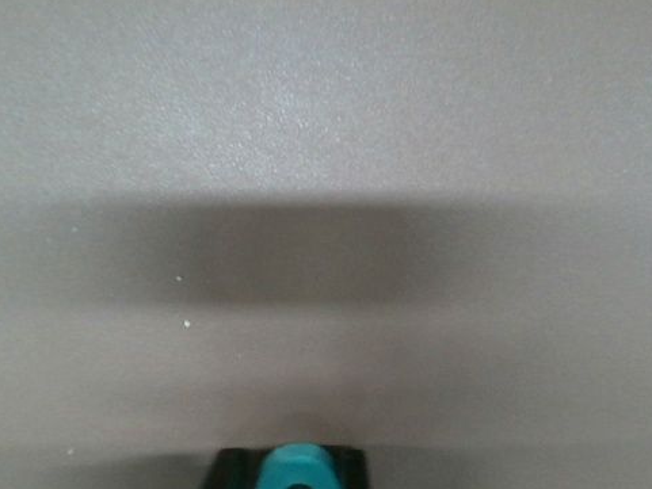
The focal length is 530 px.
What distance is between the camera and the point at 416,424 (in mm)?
153

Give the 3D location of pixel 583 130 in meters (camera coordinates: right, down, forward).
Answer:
(0.071, -0.031, 0.147)

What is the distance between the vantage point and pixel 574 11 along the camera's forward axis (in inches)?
5.65

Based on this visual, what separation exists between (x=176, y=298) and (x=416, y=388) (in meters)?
0.074

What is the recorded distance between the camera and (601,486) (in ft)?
0.522

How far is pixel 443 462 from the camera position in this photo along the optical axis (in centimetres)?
15.5

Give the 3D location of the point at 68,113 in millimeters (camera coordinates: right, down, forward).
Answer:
(-67, -34, 138)

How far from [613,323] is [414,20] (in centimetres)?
10.3

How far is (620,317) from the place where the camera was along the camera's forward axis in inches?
6.04

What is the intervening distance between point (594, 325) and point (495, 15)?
0.092m

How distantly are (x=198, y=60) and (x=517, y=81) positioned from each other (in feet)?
0.278

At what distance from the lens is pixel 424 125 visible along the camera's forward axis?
0.144m

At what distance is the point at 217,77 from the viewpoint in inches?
5.50

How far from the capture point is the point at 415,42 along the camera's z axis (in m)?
0.142

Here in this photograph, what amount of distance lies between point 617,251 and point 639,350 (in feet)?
0.103

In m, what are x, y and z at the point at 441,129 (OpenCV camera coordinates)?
(0.031, -0.031, 0.145)

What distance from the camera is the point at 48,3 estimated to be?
13.6 centimetres

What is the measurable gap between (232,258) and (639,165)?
0.117 metres
